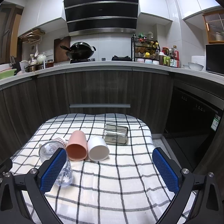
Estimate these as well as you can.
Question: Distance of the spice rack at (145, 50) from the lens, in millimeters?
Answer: 1133 mm

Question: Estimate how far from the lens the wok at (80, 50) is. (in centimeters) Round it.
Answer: 92 cm

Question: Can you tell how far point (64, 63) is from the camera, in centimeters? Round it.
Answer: 131 cm

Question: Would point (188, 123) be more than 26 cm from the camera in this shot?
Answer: Yes

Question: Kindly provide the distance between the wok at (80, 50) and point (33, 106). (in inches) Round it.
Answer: 29 in

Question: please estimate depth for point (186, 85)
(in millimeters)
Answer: 646 mm

